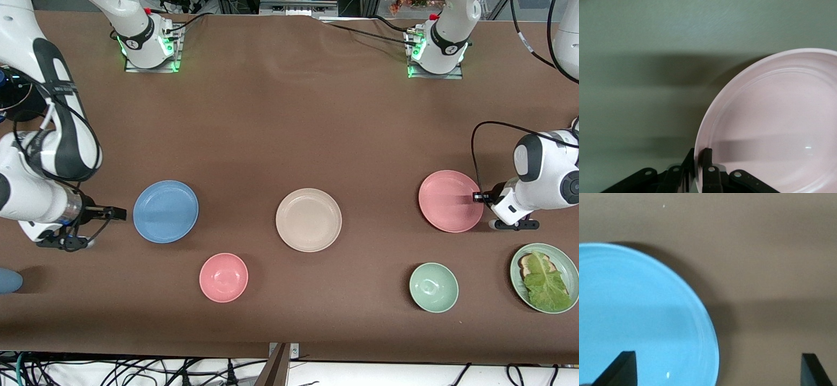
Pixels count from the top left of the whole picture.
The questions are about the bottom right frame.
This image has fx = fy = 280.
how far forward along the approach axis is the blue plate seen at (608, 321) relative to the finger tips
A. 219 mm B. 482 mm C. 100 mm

C.

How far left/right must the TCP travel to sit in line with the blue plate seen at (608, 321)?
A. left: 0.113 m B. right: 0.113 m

A.

